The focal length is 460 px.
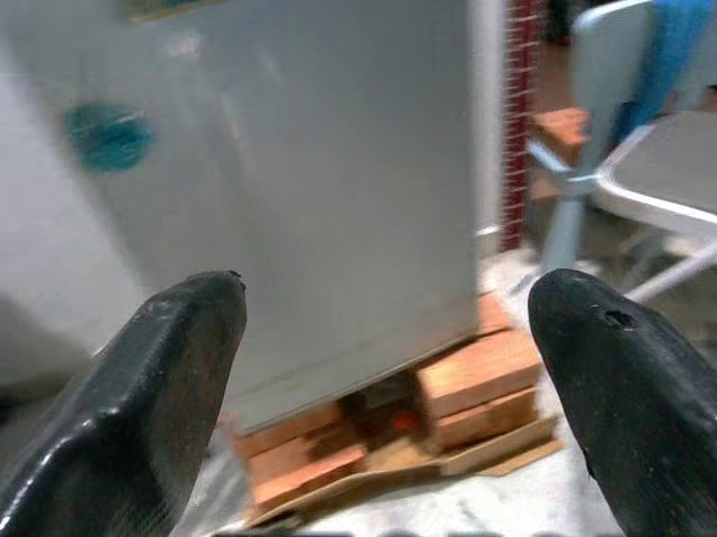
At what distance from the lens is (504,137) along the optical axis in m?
1.111

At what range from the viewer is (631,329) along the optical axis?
0.071 m

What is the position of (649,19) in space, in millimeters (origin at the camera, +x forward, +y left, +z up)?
(822, -519, 444)

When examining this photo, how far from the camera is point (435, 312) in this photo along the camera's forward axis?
77.6 centimetres

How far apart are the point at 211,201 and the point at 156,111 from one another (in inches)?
4.34

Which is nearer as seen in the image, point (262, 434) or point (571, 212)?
point (262, 434)

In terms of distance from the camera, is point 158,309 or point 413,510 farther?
point 413,510

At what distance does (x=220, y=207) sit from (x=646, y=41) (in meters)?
0.840

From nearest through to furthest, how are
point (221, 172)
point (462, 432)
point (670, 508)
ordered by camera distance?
point (670, 508)
point (221, 172)
point (462, 432)

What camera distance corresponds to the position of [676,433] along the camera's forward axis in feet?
0.196

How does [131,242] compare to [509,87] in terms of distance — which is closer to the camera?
[131,242]

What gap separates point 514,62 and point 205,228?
2.655ft

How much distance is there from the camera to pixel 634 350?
68mm

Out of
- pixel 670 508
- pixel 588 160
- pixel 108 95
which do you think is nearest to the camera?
pixel 670 508

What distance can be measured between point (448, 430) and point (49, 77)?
0.782 meters

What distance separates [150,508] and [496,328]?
87.1cm

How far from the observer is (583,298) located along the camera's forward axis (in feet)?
0.272

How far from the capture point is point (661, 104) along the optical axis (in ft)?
2.968

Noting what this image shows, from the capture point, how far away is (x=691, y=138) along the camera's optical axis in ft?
2.761

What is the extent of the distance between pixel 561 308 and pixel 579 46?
0.927 meters

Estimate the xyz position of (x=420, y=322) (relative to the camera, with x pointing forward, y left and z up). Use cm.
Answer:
(77.6, -9.8, -10.0)

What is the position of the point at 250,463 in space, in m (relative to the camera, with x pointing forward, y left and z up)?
(0.903, 0.225, -0.400)

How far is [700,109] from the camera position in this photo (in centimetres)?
91.1
